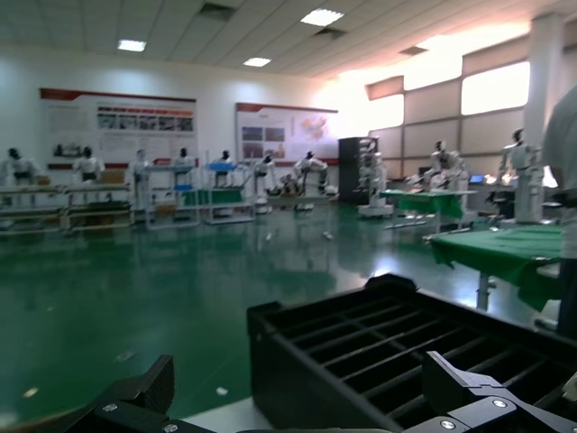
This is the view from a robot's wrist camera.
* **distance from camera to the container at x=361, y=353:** 0.5 m
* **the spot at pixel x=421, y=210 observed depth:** 5.4 m
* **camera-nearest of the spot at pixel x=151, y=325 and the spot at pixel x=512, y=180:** The spot at pixel x=151, y=325
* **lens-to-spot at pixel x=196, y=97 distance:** 7.4 m
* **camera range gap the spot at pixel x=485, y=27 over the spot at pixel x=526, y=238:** 4.1 m
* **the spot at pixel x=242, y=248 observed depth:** 4.9 m
